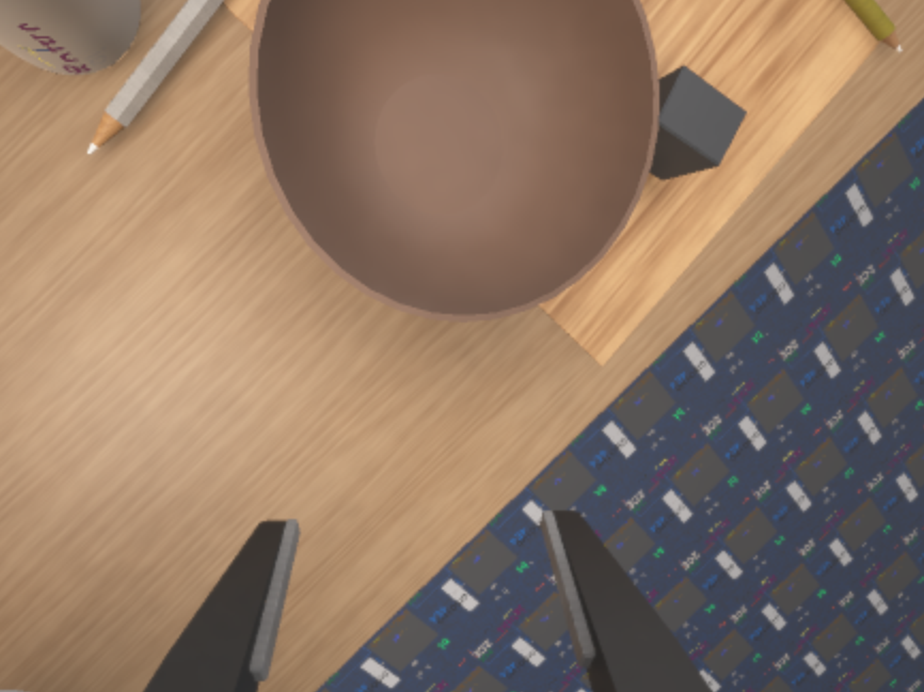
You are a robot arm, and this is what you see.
(1) Which way is the block, left or right of the gripper jaws? Reply in plain English.
Solution: For the block, it's right.
(2) how far do I still have to push forward to be even with the bowl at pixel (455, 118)
A rough figure will do. Reply in plain English.
Solution: I'd say 21cm.
(3) What lateral offset separates the pencil at pixel (171, 43) from the gripper's fingertips? A rough figure will do. Reply in plain English.
Solution: 11cm to the left.
